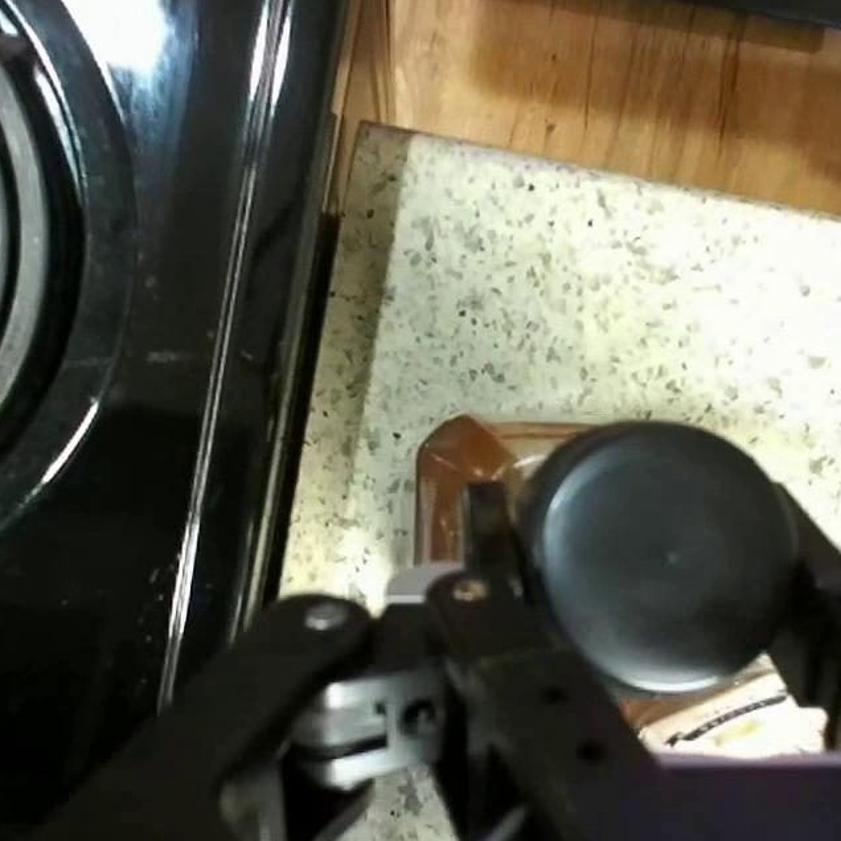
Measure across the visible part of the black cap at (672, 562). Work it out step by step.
Physical span ≈ 4.3 cm
Opposite edges: (557, 447), (762, 652)
Span in pixels = √((762 − 557)² + (652 − 447)²) = 290 px
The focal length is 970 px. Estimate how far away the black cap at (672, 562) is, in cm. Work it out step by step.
Depth = focal length × physical span / span in pixels = 970 × 4.3 / 290 = 14.4 cm
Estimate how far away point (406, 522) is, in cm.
35.3
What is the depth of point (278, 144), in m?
0.28
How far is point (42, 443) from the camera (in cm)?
28.5
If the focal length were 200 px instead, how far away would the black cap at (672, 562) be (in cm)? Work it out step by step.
Depth = focal length × physical span / span in pixels = 200 × 4.3 / 290 = 3.0 cm
